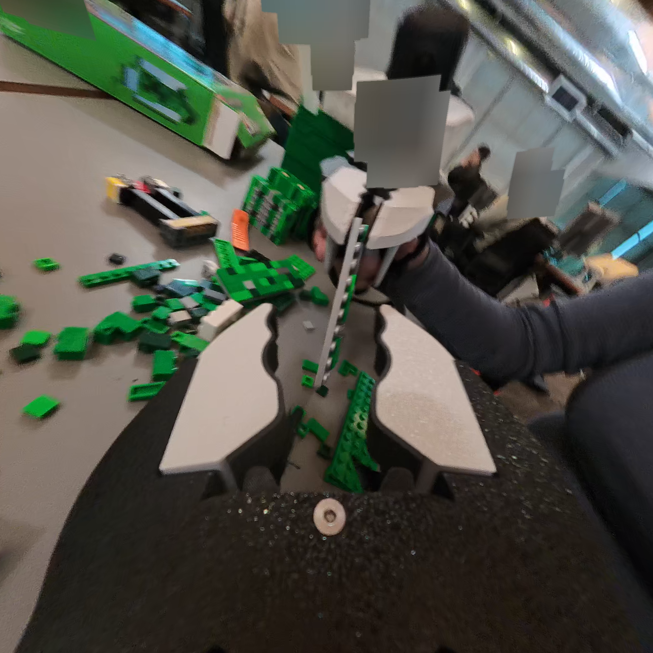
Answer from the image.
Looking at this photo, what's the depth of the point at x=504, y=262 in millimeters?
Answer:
2311
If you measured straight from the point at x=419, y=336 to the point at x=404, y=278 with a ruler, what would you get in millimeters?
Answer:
197
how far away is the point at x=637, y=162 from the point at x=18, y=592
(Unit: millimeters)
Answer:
7429
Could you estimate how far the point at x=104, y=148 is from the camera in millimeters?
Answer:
288
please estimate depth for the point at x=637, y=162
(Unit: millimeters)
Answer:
4537
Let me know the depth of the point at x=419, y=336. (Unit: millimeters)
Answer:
104
